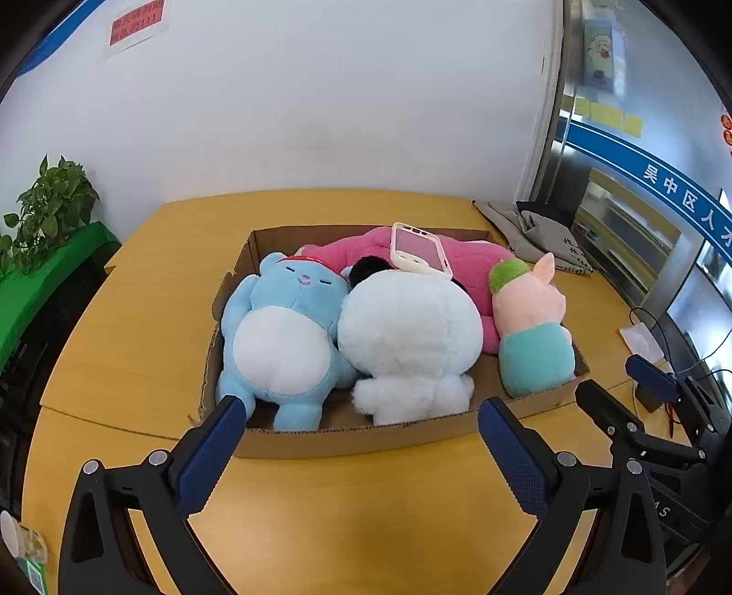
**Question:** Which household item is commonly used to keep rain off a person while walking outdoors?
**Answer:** An umbrella

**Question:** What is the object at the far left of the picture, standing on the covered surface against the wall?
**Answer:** It is a leafy green plant.

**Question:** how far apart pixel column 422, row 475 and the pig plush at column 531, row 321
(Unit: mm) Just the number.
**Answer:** 216

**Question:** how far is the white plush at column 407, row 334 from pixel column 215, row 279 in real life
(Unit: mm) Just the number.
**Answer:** 392

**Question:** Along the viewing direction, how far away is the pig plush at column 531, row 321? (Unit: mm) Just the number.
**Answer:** 292

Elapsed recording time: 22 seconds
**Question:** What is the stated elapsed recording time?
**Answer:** The elapsed recording time is 22 seconds.

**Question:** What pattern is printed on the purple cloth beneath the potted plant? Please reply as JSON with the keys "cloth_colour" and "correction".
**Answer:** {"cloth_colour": "green", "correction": "The cloth beneath the plant is green rather than purple, and it appears plain."}

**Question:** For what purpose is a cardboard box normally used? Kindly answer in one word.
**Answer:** Storage

